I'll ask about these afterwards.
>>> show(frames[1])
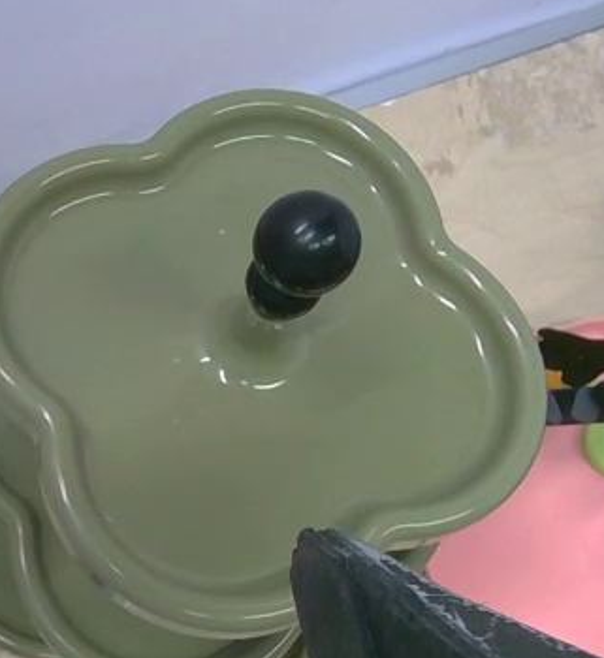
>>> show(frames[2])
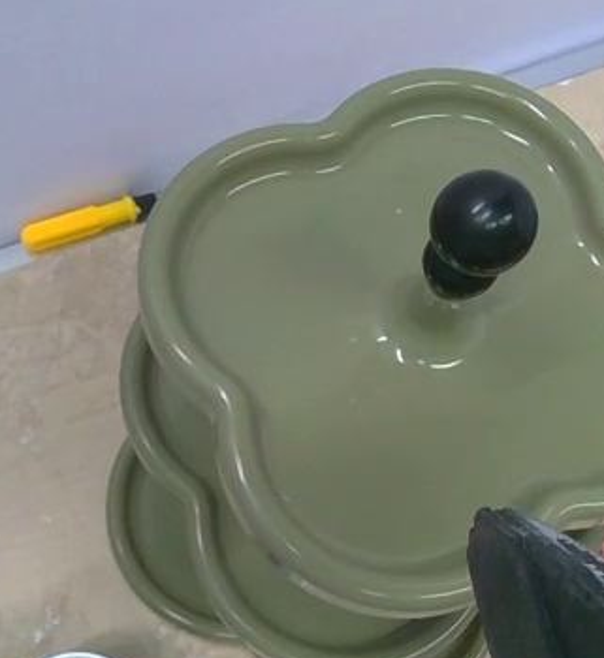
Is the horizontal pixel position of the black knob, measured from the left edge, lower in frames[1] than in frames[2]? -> yes
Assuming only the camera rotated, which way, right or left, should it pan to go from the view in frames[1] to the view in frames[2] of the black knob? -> left
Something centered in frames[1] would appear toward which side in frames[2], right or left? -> right
